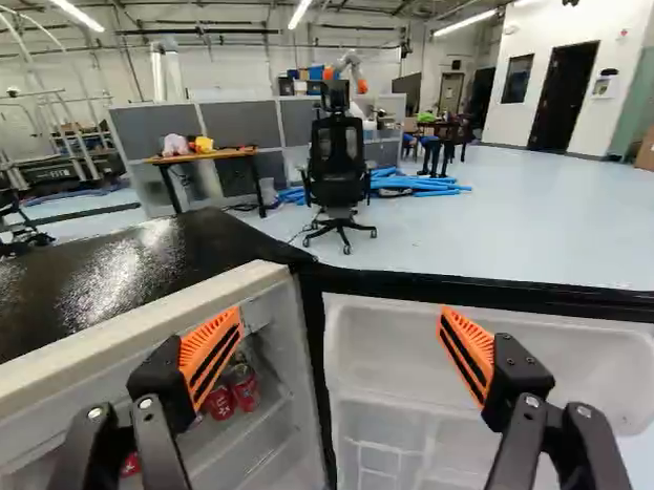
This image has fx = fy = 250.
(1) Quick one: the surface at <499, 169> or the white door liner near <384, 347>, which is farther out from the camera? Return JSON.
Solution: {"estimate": "surface at <499, 169>"}
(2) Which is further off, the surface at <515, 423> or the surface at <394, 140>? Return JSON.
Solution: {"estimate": "surface at <394, 140>"}
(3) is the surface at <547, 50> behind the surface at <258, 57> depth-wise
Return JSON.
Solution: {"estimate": false}
